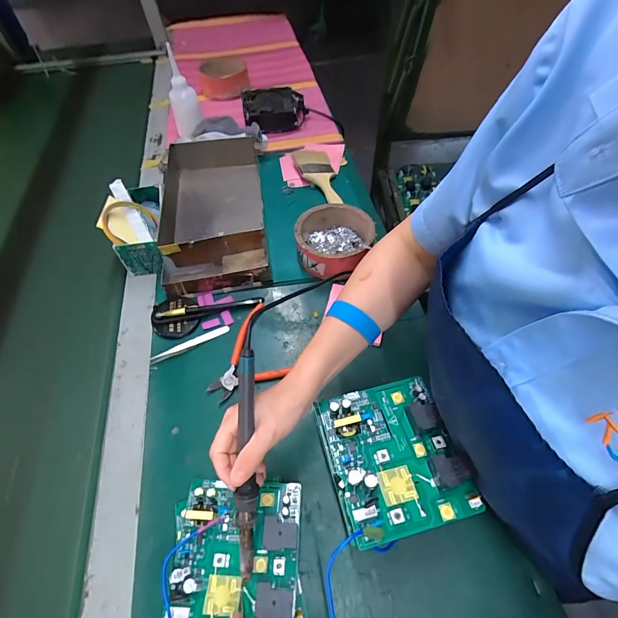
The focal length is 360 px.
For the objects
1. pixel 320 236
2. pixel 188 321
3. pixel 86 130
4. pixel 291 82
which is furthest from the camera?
pixel 86 130

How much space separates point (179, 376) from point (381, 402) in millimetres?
268

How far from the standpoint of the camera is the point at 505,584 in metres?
0.34

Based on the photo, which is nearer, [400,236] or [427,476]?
[427,476]

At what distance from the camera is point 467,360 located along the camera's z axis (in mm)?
225

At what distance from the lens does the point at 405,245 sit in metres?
0.36

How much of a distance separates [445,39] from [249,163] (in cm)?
59.2

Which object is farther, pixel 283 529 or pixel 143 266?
pixel 143 266

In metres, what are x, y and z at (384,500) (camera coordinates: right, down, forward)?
(0.067, 0.169, 0.316)

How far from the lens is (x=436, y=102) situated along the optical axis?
3.441 feet

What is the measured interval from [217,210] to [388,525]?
56.0 cm

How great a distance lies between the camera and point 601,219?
161mm

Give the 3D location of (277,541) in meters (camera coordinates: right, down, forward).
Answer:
(-0.029, 0.213, 0.327)

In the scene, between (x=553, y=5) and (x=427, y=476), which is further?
(x=553, y=5)

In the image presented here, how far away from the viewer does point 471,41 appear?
93.3 cm

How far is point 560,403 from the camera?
19.8cm

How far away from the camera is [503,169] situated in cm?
22.9

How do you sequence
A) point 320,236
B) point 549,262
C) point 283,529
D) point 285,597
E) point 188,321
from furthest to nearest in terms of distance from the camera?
point 320,236, point 188,321, point 283,529, point 285,597, point 549,262

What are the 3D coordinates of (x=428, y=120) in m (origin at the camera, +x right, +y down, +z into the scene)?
(0.368, -0.581, 1.099)

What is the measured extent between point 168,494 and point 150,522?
0.097 ft

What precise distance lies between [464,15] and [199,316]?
3.084ft

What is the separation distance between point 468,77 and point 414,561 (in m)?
1.20

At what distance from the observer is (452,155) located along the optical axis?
7.483 ft
